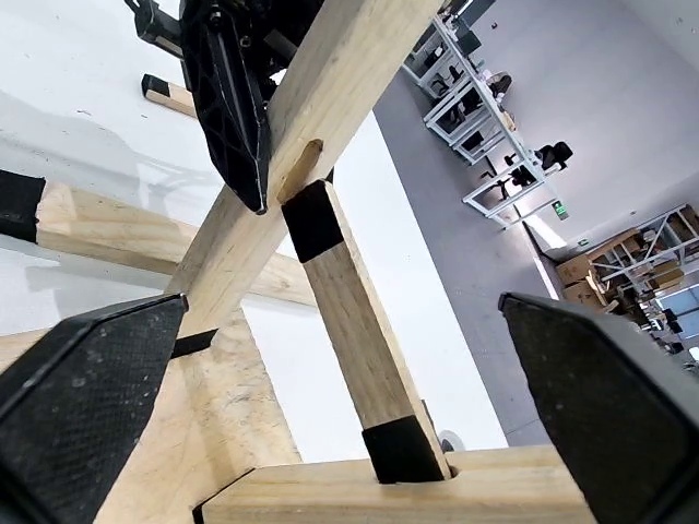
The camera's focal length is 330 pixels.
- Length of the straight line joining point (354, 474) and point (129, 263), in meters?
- 0.183 metres
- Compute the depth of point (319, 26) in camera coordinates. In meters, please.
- 0.117 metres
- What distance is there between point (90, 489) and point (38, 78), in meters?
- 0.299 metres
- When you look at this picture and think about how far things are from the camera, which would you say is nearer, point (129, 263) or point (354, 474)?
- point (354, 474)
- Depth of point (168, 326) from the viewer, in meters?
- 0.087 metres
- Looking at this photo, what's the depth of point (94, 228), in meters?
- 0.196 metres
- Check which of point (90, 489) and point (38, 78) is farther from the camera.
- point (38, 78)
